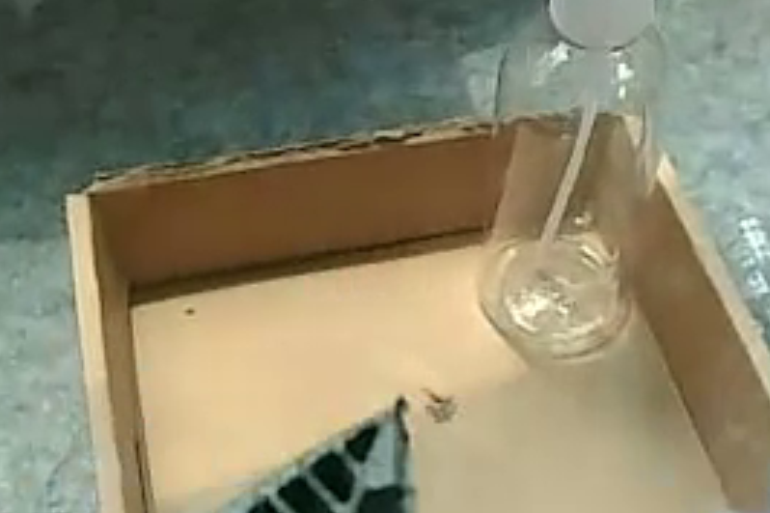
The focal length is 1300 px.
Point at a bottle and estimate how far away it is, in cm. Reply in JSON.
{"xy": [580, 79], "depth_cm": 29.2}
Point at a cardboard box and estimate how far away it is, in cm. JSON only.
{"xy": [264, 297], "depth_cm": 35.8}
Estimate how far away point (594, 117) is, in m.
0.298
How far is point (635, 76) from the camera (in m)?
0.296
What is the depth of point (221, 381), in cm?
34.0
